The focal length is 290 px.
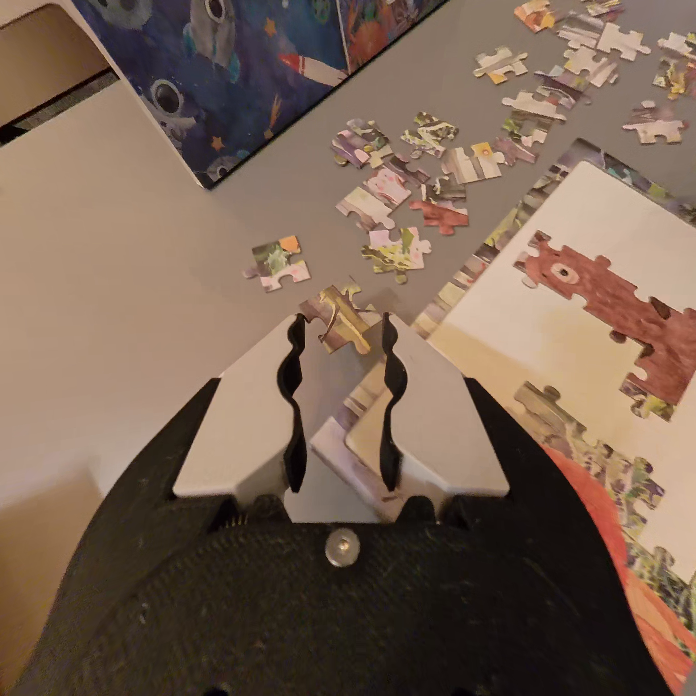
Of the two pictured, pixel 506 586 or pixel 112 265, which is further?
pixel 112 265

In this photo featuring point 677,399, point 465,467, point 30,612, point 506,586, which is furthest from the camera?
point 677,399

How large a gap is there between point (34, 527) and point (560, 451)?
0.30m

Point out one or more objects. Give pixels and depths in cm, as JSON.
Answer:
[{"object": "puzzle board", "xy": [508, 357], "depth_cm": 18.4}, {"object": "picture box", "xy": [226, 75], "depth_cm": 17.9}]

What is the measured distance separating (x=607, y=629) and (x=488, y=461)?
1.18 inches

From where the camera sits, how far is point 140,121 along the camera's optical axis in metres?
0.23

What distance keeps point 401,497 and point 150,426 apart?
15.2cm

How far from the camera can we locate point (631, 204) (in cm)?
21.0

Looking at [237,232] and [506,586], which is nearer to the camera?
[506,586]

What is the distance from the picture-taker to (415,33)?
248mm

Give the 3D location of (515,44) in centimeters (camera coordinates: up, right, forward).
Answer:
(25.6, 14.1, 24.6)

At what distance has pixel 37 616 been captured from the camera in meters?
0.15

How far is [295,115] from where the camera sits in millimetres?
223

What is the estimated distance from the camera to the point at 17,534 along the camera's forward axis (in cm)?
16.0

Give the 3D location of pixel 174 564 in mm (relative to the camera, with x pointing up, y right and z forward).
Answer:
(-36, -29, 48)

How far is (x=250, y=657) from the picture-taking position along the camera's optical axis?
0.04m

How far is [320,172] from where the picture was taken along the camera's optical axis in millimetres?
216

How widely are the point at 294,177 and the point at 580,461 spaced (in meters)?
0.26
